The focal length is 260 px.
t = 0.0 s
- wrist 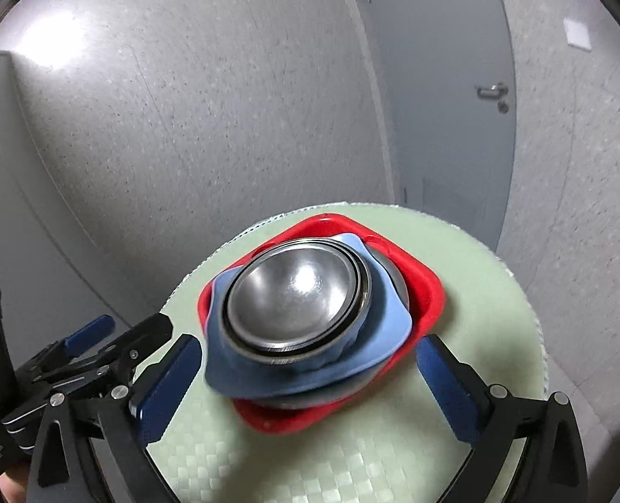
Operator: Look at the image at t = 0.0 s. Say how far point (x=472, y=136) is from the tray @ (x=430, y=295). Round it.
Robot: Best guess: 1.07 metres.
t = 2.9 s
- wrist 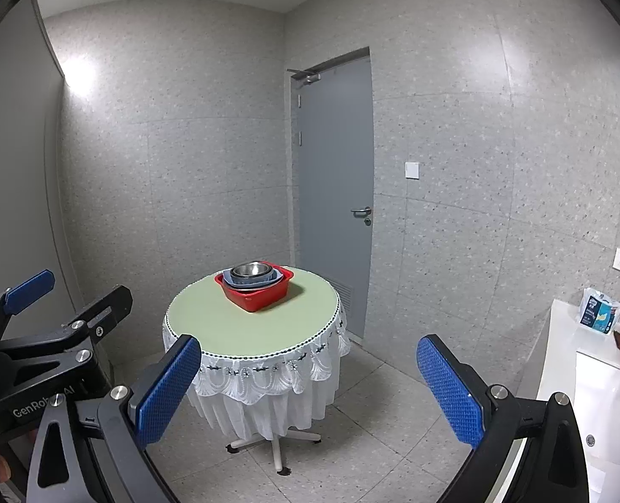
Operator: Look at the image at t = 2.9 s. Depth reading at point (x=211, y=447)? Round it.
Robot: 1.01 metres, roughly.
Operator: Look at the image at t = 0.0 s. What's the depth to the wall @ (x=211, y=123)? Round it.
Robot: 1.08 metres, roughly.
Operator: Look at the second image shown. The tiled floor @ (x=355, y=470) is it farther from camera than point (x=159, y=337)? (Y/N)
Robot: N
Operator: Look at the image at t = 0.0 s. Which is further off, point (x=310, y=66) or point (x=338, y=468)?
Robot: Looks like point (x=310, y=66).
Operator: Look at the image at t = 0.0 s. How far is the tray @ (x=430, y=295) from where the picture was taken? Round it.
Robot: The tray @ (x=430, y=295) sits about 0.21 metres away.
